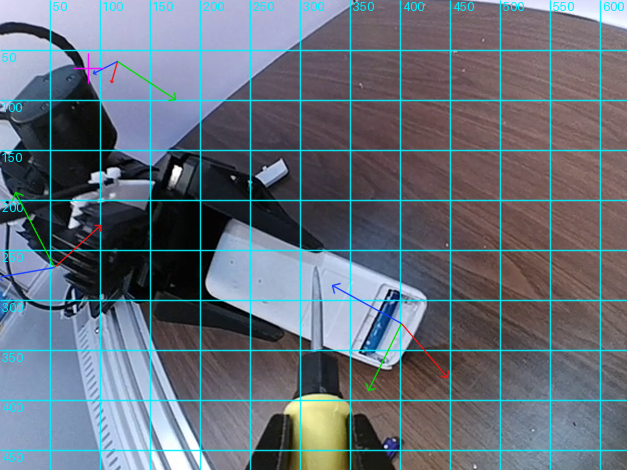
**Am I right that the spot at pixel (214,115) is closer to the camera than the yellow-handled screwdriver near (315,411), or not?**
no

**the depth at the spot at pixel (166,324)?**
about 373 millimetres

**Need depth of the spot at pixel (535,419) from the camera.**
about 180 millimetres

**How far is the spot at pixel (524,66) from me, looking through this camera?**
about 361 millimetres

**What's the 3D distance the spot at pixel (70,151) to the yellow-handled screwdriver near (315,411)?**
about 209 millimetres

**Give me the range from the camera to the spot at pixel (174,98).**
about 632 millimetres

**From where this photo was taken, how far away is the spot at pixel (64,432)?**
about 342 millimetres

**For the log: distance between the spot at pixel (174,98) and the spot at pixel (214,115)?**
about 93 millimetres

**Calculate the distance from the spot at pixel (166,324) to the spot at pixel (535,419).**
about 357 millimetres

